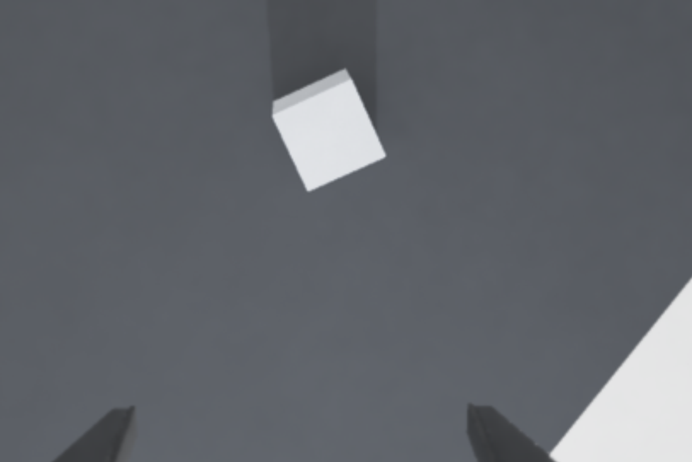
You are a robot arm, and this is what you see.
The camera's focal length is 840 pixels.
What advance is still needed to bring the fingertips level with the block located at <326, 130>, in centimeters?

approximately 20.6 cm

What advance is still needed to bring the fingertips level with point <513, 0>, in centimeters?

approximately 24.3 cm

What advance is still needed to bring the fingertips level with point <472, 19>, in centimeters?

approximately 24.3 cm

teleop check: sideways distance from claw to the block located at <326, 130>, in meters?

0.011 m right

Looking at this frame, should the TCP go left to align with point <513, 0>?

no

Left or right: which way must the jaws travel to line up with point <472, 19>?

right

